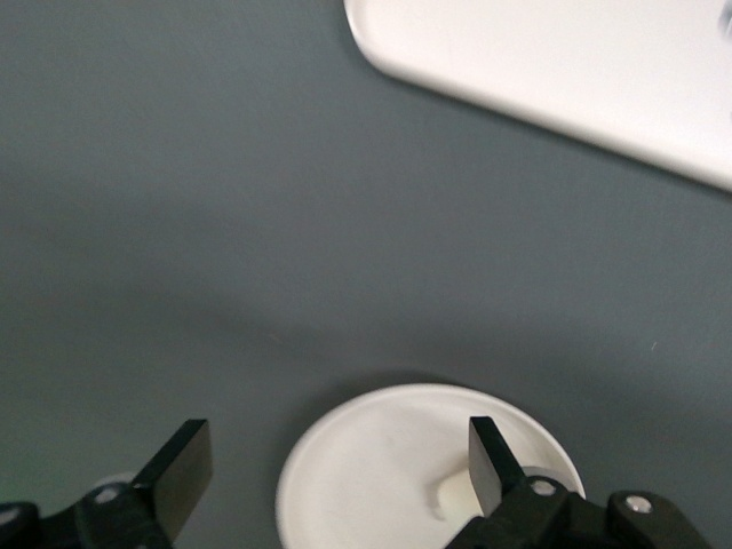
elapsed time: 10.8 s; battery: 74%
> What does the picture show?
A black gripper is held over a round white dish with a small pale object in it, on a plain grey surface.
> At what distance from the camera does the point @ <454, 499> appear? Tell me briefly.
Close to 29.8 cm.
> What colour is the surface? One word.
Grey
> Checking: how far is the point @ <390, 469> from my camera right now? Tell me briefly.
Estimated at 30.1 cm.
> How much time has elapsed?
The elapsed time is 10.8 s.
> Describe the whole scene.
Two black gripper fingers reach in from the bottom edge, one of them over a round white dish holding a small pale object. A white item with a rounded corner is partly visible at the top right. Everything rests on a plain dark grey surface.
